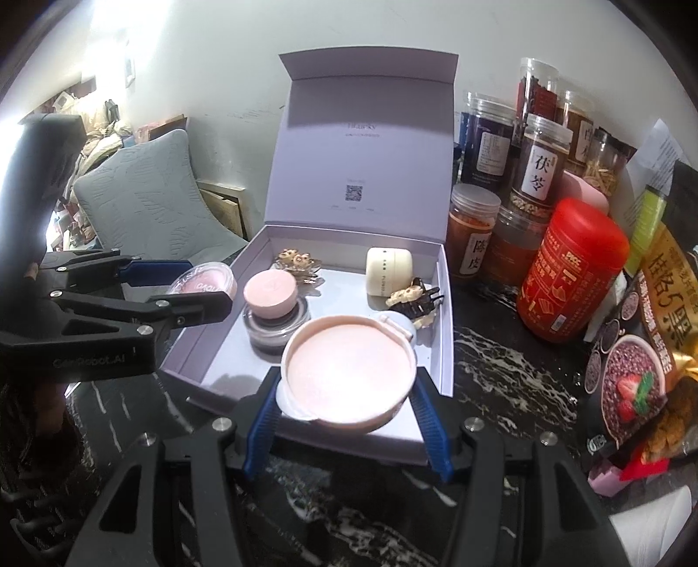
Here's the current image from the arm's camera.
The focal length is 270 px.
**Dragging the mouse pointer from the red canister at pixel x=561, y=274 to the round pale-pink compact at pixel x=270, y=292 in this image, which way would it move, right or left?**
left

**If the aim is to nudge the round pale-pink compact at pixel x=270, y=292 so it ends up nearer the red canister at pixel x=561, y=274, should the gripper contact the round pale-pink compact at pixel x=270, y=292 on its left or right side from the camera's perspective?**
left

